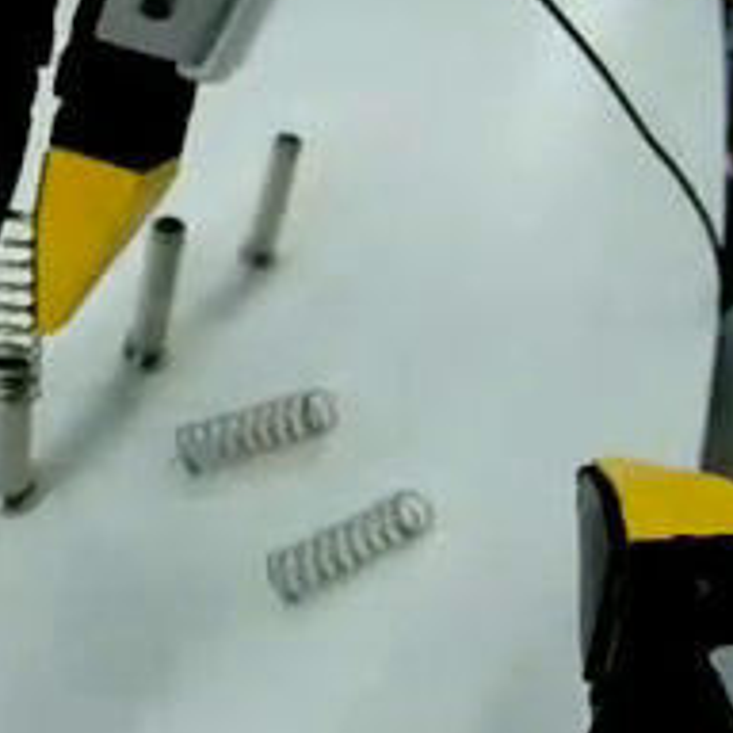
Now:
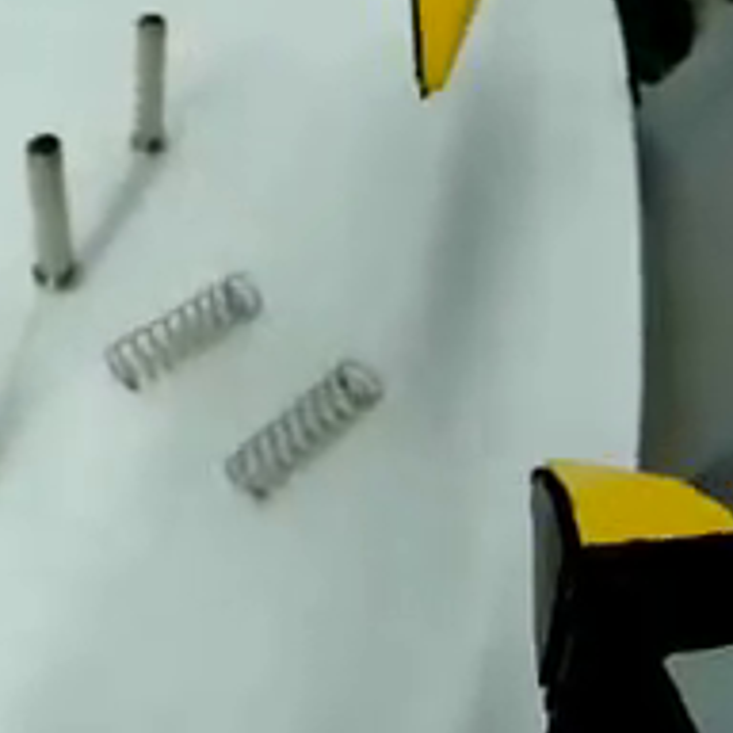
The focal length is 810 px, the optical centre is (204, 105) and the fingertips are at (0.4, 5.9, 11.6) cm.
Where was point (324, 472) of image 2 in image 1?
[361, 591]
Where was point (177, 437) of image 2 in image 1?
[227, 527]
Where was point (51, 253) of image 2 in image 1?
[146, 332]
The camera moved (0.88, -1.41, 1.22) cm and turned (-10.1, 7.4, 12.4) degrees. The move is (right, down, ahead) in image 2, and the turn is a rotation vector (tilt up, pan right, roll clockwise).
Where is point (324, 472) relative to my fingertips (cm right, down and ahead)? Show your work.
In image 1: (361, 591)
Lens distortion: too large to triangulate
Estimated depth ≈ 22.0 cm
Right of the camera ≈ 3.5 cm
Down from the camera ≈ 10.8 cm
Offset = (right, down, depth) - fingertips = (3.5, 10.8, 22.0) - (0.4, 5.9, 11.6) = (3.1, 4.9, 10.4) cm
Between the fingers? no
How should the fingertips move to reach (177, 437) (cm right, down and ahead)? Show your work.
In image 1: (227, 527)
Lens distortion: too large to triangulate
Estimated depth ≈ 22.8 cm
Right of the camera ≈ -0.8 cm
Down from the camera ≈ 9.9 cm
Offset = (right, down, depth) - fingertips = (-0.8, 9.9, 22.8) - (0.4, 5.9, 11.6) = (-1.2, 4.0, 11.2) cm
Between the fingers? no
